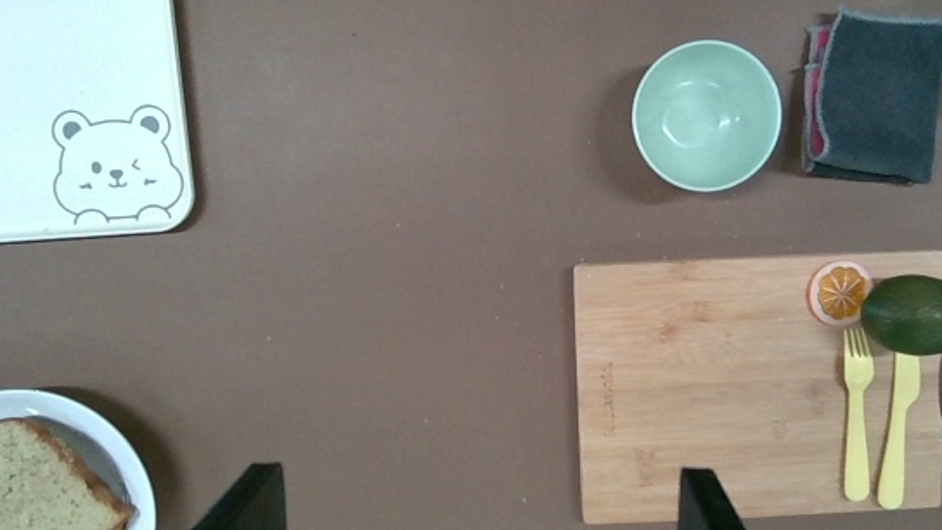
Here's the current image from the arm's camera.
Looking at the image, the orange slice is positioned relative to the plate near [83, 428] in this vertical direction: up.
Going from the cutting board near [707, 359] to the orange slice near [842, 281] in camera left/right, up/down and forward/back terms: 4.5 inches to the right, 2.7 inches up and 0.4 inches back.
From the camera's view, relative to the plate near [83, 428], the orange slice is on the right.
